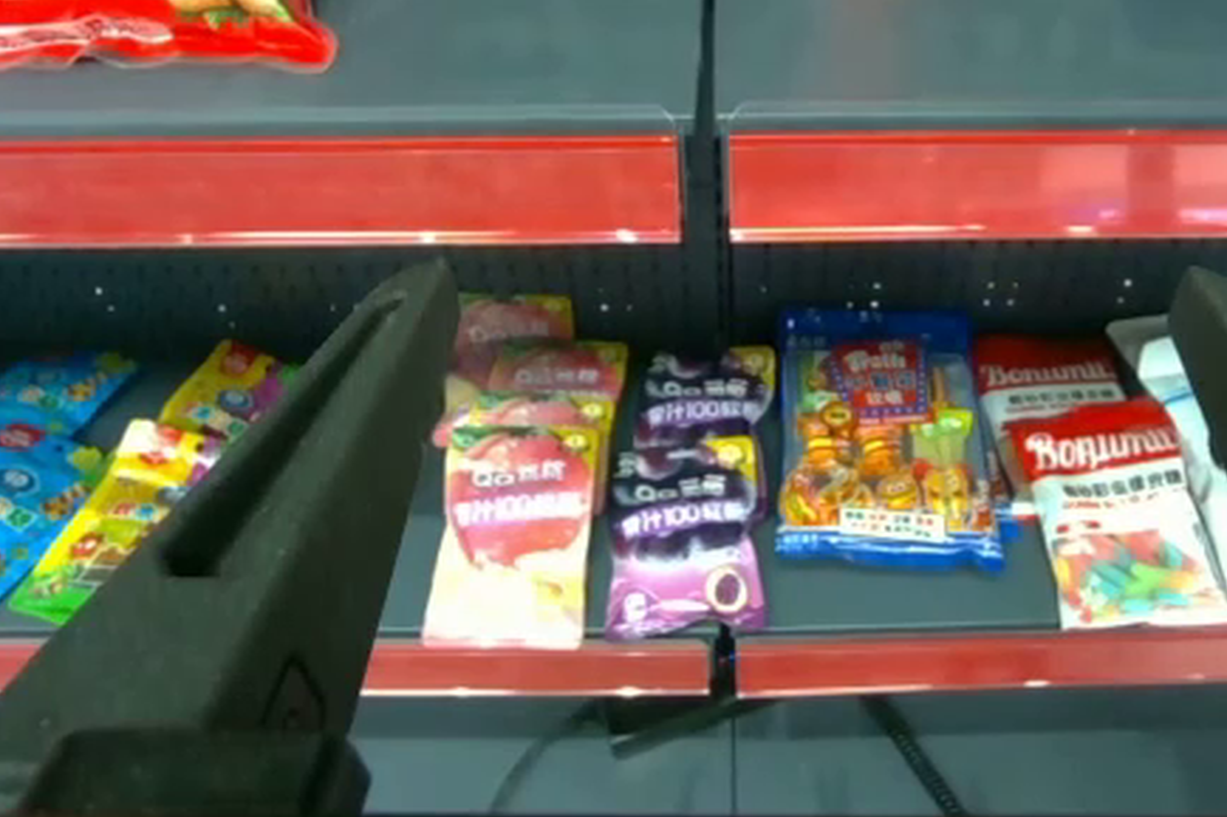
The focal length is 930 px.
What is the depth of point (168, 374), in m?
0.806
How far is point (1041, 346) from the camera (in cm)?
78.2
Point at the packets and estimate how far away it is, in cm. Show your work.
Position in the image: (880, 450)
Edge pixels: (781, 436), (982, 441)
Size in pixels = sqrt((982 - 781)^2 + (441 - 436)^2) = 201 px
Real size ≈ 14.9 cm
Depth = focal length * real size / size in pixels = 930 * 14.9 / 201 = 68.9 cm
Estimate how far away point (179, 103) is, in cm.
34.7
